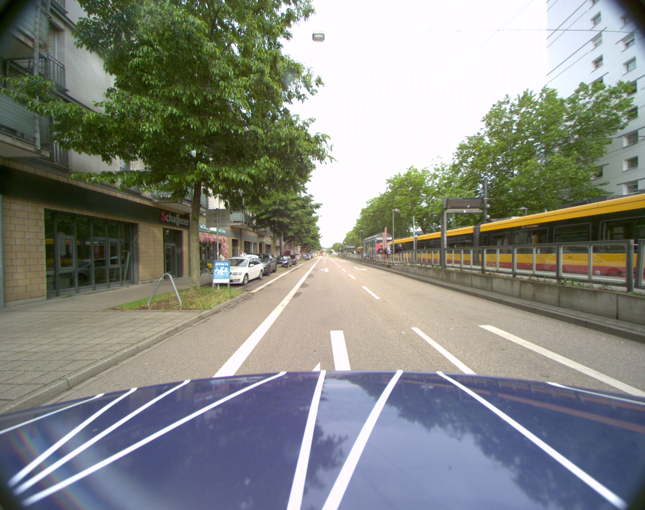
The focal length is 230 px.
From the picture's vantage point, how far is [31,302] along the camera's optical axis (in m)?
6.95

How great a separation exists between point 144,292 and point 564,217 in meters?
19.2

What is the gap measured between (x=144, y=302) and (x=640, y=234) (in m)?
20.1

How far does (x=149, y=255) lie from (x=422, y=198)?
5162cm

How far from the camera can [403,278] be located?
13578 mm

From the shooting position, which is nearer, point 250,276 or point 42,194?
point 42,194

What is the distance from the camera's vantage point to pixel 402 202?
43.0 meters

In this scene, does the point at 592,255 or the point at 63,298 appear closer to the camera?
the point at 592,255

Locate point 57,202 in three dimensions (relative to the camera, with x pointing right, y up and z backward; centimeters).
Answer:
(-884, 181, -751)

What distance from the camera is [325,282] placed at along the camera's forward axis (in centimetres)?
1309

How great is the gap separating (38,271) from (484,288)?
46.8ft

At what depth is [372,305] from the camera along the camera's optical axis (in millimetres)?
7168

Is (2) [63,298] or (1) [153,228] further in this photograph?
(1) [153,228]

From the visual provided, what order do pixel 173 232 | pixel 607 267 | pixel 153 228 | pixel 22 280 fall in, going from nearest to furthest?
pixel 22 280, pixel 607 267, pixel 153 228, pixel 173 232

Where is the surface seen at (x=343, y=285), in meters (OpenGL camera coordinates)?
(1.03, -1.45, -11.93)

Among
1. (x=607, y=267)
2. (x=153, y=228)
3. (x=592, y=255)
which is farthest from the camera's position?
(x=153, y=228)

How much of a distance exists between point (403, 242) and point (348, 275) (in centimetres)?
1885

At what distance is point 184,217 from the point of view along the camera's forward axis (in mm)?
14276

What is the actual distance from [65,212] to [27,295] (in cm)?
289

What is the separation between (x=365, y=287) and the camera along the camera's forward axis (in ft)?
35.3

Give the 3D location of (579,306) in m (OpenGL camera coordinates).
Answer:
(5.26, -1.00, -4.65)

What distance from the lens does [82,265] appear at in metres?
14.8

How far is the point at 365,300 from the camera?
8.00 m
